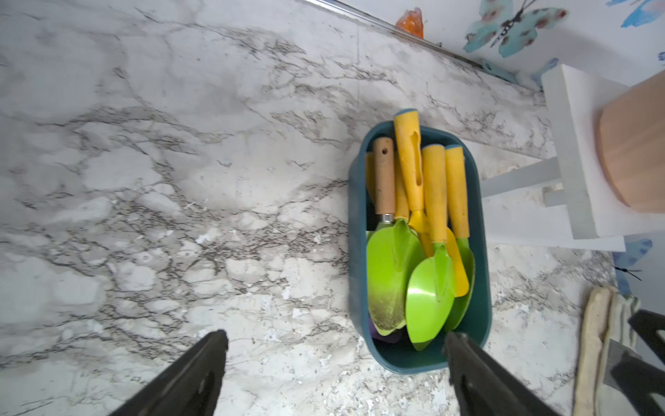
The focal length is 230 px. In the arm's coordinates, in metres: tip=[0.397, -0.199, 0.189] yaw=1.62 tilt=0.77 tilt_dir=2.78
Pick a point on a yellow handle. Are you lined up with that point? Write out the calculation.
Yellow handle: pixel (455, 174)
Where the gripper would land if lowered straight down: (278, 296)
Error right in the picture: about 0.181 m
Error up in the picture: about 0.125 m
Picture right, in the arm's axes = (cos(yaw), sin(yaw)) = (cos(1.62), sin(1.62)) = (-0.049, 0.999)
Picture up, in the arm's axes = (-sin(yaw), cos(yaw)) = (-0.999, -0.049)
Move = error right * picture right + error up * picture up = 0.181 * (-0.049, 0.999) + 0.125 * (-0.999, -0.049) = (-0.134, 0.175) m
New position = tip + move = (0.397, -0.199) + (-0.134, 0.175) = (0.263, -0.024) m
Length of the move = sqrt((-0.134)^2 + 0.175^2) = 0.220 m
Lined up (within 0.02 m)? 0.220 >= 0.02, so no
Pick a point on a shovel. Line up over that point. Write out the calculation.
Shovel: pixel (396, 254)
Where the gripper would land if lowered straight down: (278, 296)
Error right in the picture: about 0.108 m
Error up in the picture: about 0.041 m
Picture right, in the arm's axes = (cos(yaw), sin(yaw)) = (cos(1.62), sin(1.62)) = (-0.049, 0.999)
Picture up, in the arm's axes = (-sin(yaw), cos(yaw)) = (-0.999, -0.049)
Move = error right * picture right + error up * picture up = 0.108 * (-0.049, 0.999) + 0.041 * (-0.999, -0.049) = (-0.046, 0.106) m
New position = tip + move = (0.397, -0.199) + (-0.046, 0.106) = (0.351, -0.093) m
Length of the move = sqrt((-0.046)^2 + 0.106^2) = 0.116 m
Lined up already (within 0.02 m)? 0.116 >= 0.02, so no
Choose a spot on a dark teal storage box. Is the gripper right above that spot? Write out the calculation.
Dark teal storage box: pixel (398, 357)
Where the gripper would land if lowered straight down: (278, 296)
Error right in the picture: about 0.117 m
Error up in the picture: about -0.056 m
Picture right, in the arm's axes = (cos(yaw), sin(yaw)) = (cos(1.62), sin(1.62)) = (-0.049, 0.999)
Picture up, in the arm's axes = (-sin(yaw), cos(yaw)) = (-0.999, -0.049)
Move = error right * picture right + error up * picture up = 0.117 * (-0.049, 0.999) + (-0.056) * (-0.999, -0.049) = (0.050, 0.120) m
New position = tip + move = (0.397, -0.199) + (0.050, 0.120) = (0.447, -0.079) m
Length of the move = sqrt(0.050^2 + 0.120^2) = 0.130 m
Lined up (within 0.02 m)? 0.130 >= 0.02, so no
